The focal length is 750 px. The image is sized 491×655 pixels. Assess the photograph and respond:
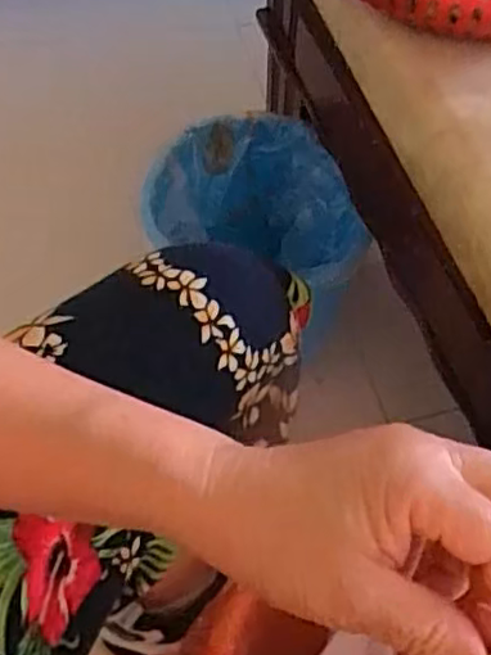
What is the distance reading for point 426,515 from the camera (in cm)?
24.8

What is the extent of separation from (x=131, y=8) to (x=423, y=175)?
1.136 m

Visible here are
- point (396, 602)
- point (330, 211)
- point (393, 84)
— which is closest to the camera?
point (396, 602)

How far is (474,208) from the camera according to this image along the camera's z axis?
441mm

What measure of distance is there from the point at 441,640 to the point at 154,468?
0.364ft

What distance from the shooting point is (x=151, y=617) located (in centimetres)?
67.4

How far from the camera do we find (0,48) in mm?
1499

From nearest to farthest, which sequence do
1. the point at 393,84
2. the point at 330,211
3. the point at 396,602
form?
the point at 396,602 → the point at 393,84 → the point at 330,211

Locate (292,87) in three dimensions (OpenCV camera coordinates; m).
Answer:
(0.051, -0.257, 0.786)

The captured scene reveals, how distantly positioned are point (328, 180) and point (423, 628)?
608 millimetres

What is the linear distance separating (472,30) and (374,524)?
1.226 ft

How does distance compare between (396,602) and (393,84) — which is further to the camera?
(393,84)

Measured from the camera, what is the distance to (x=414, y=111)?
48.7 centimetres

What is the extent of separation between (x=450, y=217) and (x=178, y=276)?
6.88 inches

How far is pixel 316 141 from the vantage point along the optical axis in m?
0.796

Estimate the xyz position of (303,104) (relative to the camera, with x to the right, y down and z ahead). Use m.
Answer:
(0.063, -0.238, 0.783)

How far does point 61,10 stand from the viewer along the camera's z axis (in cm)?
143.7

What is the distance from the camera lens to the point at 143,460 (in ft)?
0.897

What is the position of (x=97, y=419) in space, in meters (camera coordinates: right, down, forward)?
(-0.052, 0.032, 0.280)

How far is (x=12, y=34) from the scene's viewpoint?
57.67 inches

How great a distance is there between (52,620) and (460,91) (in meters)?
0.397
